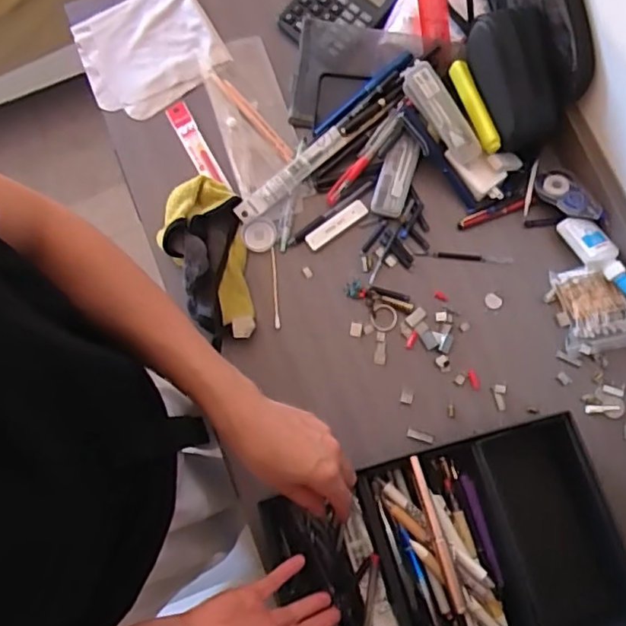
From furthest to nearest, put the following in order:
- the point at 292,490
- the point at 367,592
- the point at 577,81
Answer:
the point at 577,81 → the point at 367,592 → the point at 292,490

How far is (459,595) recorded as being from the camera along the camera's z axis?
0.514 meters

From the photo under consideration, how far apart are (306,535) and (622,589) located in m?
0.297

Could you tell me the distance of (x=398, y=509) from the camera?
546 mm

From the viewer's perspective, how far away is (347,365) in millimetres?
650

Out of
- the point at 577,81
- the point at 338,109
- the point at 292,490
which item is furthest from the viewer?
the point at 338,109

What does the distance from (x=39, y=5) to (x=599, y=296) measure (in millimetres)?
1240

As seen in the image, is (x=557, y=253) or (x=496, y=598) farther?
(x=557, y=253)

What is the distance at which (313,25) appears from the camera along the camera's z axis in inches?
27.76

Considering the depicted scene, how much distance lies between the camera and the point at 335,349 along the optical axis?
0.652 metres

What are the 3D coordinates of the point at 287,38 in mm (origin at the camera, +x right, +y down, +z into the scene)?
(-31, -341, 732)

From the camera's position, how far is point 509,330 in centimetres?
65.3

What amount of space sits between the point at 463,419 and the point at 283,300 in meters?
0.237

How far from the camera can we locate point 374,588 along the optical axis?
540mm

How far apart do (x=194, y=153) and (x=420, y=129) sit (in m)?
0.267

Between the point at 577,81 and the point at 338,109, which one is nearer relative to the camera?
the point at 577,81

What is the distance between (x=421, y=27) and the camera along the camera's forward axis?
665mm

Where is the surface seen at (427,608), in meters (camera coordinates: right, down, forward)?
(0.105, 0.270, 0.531)

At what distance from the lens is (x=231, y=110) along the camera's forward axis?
2.322 feet

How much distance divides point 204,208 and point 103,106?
20.2 cm

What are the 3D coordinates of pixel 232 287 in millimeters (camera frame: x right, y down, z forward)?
(-88, -28, 641)

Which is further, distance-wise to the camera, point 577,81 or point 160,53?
point 160,53

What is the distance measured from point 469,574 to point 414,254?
0.336m
